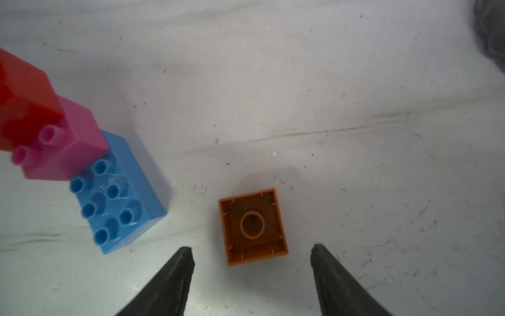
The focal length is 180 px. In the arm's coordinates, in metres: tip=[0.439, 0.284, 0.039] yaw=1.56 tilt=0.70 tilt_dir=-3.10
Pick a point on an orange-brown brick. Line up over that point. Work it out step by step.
Orange-brown brick: at (252, 216)
Spot straight below the gripper: (250, 255)
Offset right in the picture: about 0.002 m
Offset up in the picture: about 0.018 m
Picture right, in the arm's axes = (cos(yaw), sin(yaw)) = (cos(1.56), sin(1.56)) = (0.011, 1.000)
Picture up, in the arm's axes = (-sin(yaw), cos(yaw)) = (-1.000, 0.011)
Move = offset right * picture right + offset up * picture up = 0.002 * (0.011, 1.000) + 0.018 * (-1.000, 0.011) = (-0.018, 0.002) m
New position = tip + move = (0.439, 0.284) + (-0.018, 0.002) = (0.421, 0.286) m
Distance to move = sqrt((-0.018)^2 + 0.002^2) = 0.018 m
Lined up before moving (within 0.02 m)? 0.018 < 0.02, so yes
